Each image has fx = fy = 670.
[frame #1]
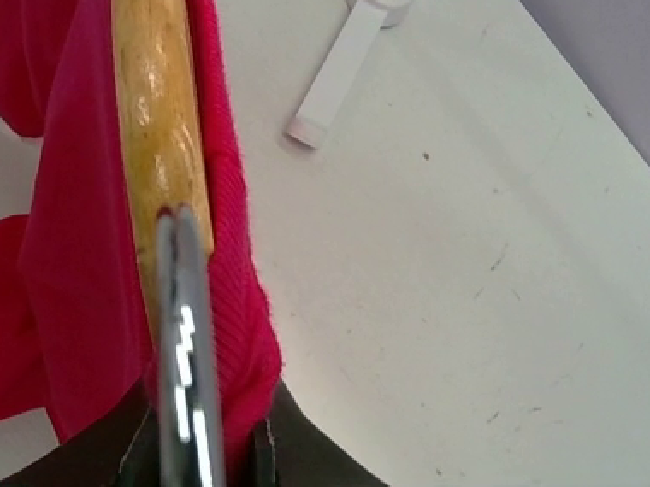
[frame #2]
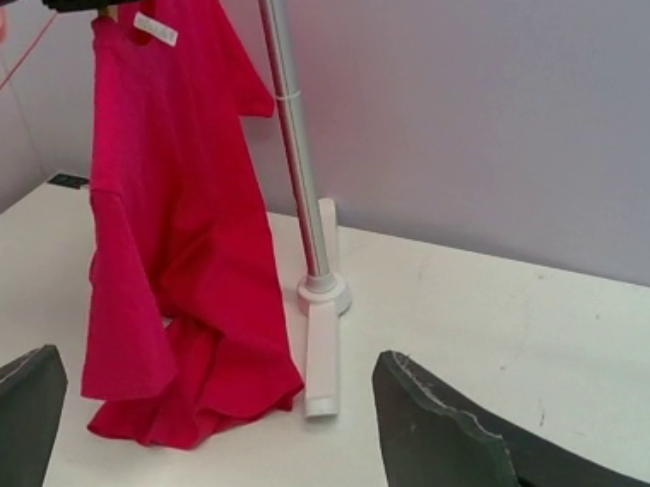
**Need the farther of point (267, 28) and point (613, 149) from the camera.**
Point (613, 149)

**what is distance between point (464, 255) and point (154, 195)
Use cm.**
41.3 cm

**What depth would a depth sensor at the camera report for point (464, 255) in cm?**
83.4 cm

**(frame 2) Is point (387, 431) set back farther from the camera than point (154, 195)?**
No

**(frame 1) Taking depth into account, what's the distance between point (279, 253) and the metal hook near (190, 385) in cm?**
43.2 cm

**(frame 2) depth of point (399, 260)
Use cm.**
83.6 cm

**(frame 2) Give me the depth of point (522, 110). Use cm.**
73.2 cm

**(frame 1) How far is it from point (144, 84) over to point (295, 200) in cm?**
44.1 cm

